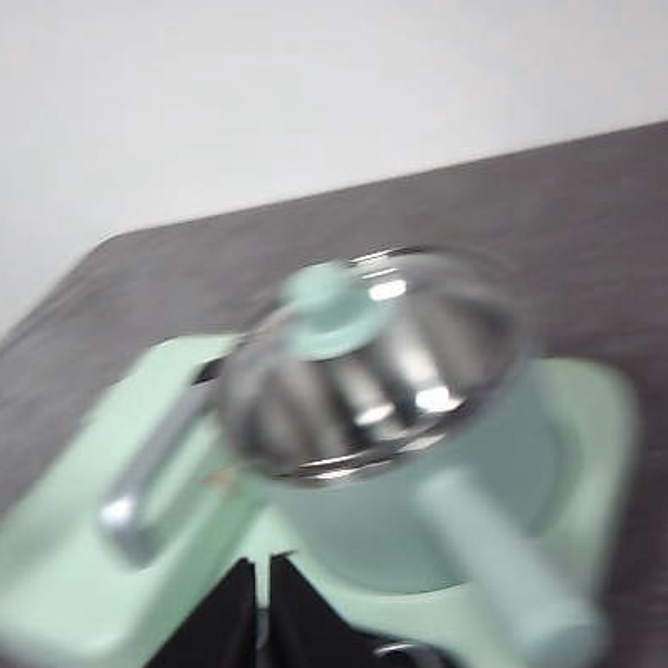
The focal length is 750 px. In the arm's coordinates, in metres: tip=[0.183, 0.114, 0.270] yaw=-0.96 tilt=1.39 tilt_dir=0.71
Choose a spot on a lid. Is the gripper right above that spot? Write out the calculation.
Lid: at (380, 378)
Going straight down, the gripper lands: below the picture
Gap right in the picture ≈ 0.008 m
Gap up in the picture ≈ 0.209 m
Picture right, in the arm's axes = (cos(yaw), sin(yaw)) = (cos(-0.96), sin(-0.96)) = (0.574, -0.819)
Picture up, in the arm's axes = (-sin(yaw), cos(yaw)) = (0.819, 0.574)
Move = gap right × picture right + gap up × picture up = 0.008 × (0.574, -0.819) + 0.209 × (0.819, 0.574) = (0.176, 0.113) m
Target = tip + move = (0.183, 0.114) + (0.176, 0.113) = (0.359, 0.227) m
Distance to move = √(0.176² + 0.113²) = 0.209 m
Lined up (within 0.02 m)? 0.209 ≥ 0.02, so no
